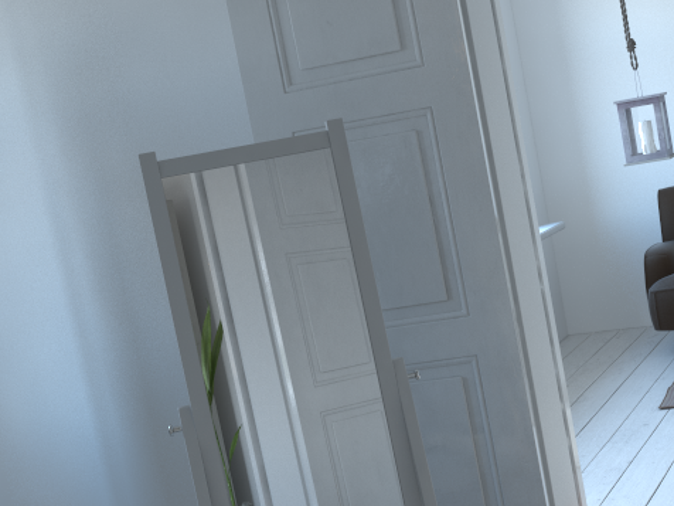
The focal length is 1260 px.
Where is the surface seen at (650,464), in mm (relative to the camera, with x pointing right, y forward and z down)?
(1212, 4765, 817)

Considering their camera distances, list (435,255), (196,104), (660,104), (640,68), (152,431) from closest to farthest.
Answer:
1. (435,255)
2. (196,104)
3. (152,431)
4. (660,104)
5. (640,68)

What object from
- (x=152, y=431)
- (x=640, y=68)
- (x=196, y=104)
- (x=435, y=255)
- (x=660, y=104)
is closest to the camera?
(x=435, y=255)

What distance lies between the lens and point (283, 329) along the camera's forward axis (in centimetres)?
302

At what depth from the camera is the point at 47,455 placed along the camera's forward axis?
448 centimetres

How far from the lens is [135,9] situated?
13.2 feet

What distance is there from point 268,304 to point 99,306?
1.41m

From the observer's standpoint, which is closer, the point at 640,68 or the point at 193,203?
the point at 193,203

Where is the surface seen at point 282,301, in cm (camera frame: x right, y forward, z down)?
(-13, 302, 12)

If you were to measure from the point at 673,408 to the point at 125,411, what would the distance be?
2523 millimetres

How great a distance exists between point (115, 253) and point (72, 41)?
69 centimetres

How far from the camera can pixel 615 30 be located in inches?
287

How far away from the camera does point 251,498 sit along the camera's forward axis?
2995 mm

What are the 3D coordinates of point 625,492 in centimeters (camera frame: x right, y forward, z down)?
(105, 449, 87)

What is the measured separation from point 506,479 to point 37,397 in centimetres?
175

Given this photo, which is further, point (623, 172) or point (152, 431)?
point (623, 172)

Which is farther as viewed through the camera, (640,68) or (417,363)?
(640,68)

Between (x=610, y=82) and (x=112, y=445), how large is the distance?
4.19 metres

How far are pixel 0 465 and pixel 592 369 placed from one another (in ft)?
10.8

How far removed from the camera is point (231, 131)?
12.9 feet

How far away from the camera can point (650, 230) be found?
24.3 feet

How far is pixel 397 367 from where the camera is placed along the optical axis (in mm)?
3045

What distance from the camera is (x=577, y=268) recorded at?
763 centimetres
